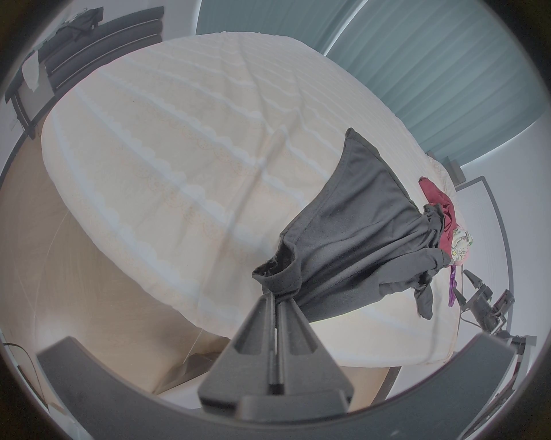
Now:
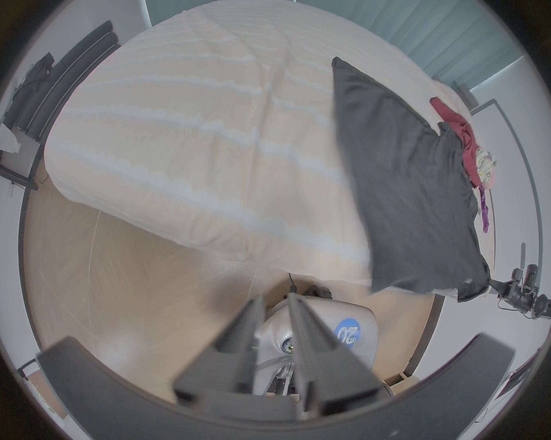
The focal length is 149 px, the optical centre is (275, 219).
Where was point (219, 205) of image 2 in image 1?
[178, 281]
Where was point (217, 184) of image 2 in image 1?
[180, 260]
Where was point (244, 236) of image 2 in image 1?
[198, 314]
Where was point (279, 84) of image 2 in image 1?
[274, 157]
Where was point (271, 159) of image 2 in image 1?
[241, 247]
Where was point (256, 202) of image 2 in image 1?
[215, 289]
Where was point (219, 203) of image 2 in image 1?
[178, 279]
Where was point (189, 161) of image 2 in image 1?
[159, 225]
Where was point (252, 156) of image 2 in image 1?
[223, 239]
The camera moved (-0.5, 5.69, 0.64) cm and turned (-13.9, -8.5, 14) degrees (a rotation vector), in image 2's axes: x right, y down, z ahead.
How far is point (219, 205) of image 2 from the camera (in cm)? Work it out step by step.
In image 1: (178, 281)
Lens distortion: too large to triangulate
Depth by eye: about 13.3 cm
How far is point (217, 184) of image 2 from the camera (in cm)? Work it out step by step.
In image 1: (180, 260)
Lens distortion: too large to triangulate
Depth by eye: about 13.3 cm
